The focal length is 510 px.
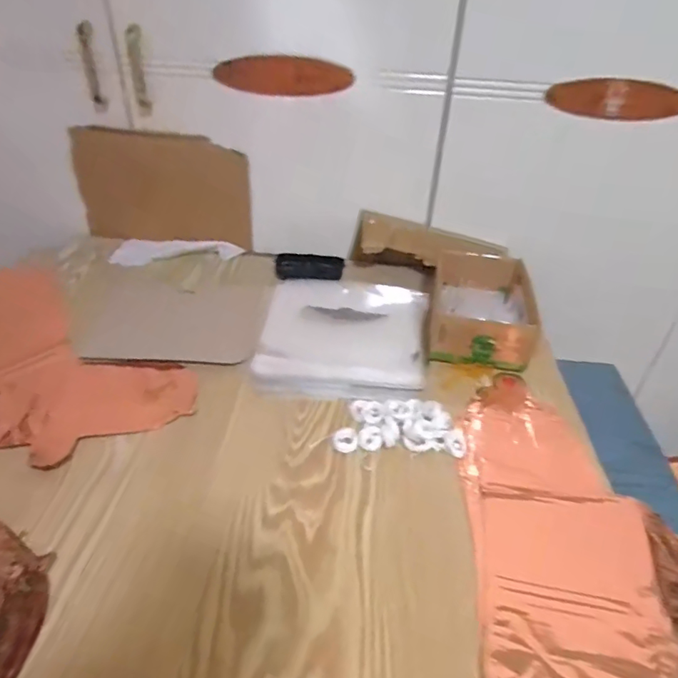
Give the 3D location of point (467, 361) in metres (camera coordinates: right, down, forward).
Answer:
(0.164, 0.029, 0.650)

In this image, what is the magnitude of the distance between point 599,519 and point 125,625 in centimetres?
41.5

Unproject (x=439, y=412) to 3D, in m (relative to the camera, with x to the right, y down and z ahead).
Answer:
(0.111, 0.080, 0.561)

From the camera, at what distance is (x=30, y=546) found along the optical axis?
0.44 meters

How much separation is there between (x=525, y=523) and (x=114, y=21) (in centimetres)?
81.8

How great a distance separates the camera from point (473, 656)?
0.38 meters

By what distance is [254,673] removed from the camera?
0.37 metres

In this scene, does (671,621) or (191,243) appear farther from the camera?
(191,243)

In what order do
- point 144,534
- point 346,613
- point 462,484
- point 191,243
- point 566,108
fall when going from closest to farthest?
point 346,613 → point 144,534 → point 462,484 → point 566,108 → point 191,243

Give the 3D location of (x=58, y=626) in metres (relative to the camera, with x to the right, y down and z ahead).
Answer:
(-0.215, 0.220, 0.390)

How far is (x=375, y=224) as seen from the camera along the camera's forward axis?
2.672ft

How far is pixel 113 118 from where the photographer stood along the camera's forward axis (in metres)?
0.79

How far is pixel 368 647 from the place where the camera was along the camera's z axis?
1.267 feet

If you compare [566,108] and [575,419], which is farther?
[566,108]

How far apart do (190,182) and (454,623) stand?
0.72 meters

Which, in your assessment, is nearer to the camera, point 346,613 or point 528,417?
point 346,613

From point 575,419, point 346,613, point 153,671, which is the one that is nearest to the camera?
point 153,671

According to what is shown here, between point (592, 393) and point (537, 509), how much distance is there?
0.22 meters

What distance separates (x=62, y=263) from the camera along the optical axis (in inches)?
32.30

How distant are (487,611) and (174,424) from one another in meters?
0.36

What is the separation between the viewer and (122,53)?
28.72 inches

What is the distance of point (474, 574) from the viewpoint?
16.97 inches

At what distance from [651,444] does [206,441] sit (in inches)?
19.55
